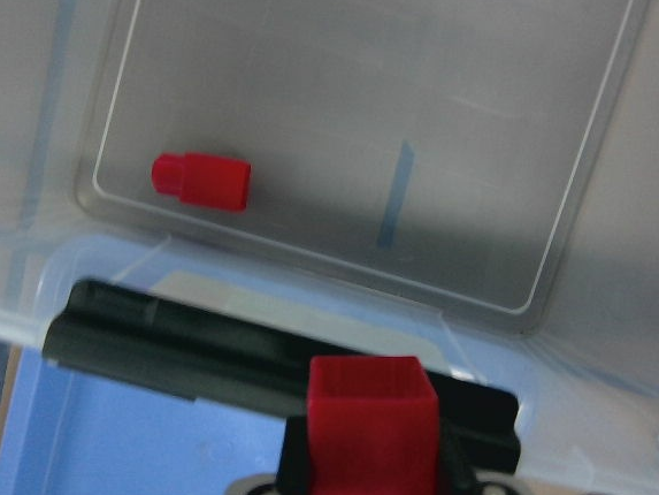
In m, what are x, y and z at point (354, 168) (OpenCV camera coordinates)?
(0.017, -0.053, 0.358)

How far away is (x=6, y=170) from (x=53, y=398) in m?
0.15

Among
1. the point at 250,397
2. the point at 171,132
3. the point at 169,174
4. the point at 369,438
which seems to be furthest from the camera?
the point at 171,132

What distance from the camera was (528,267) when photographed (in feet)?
1.22

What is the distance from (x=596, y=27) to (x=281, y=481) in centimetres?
36.1

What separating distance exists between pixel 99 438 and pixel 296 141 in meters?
0.25

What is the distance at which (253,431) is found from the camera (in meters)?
0.38

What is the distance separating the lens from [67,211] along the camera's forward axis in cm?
35.4

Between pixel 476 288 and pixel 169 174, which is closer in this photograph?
pixel 169 174

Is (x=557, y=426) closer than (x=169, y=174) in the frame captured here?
Yes

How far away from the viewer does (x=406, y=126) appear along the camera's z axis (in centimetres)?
35.6

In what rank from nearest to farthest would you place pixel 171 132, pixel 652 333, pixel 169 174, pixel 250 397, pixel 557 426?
pixel 250 397 < pixel 557 426 < pixel 652 333 < pixel 169 174 < pixel 171 132

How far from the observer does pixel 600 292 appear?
12.97 inches

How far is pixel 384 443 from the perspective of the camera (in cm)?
13.2

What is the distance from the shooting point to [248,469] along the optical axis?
1.251ft

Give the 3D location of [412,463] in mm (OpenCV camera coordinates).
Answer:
(21, 54, 133)

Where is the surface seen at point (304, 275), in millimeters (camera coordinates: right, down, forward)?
(-17, 19, 365)

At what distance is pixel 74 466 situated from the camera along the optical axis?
377 millimetres

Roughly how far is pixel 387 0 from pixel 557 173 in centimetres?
16.2

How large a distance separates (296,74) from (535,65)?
0.523ft

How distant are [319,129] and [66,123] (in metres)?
0.17

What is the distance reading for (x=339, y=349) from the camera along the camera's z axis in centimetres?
20.4

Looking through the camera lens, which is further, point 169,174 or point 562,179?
point 562,179
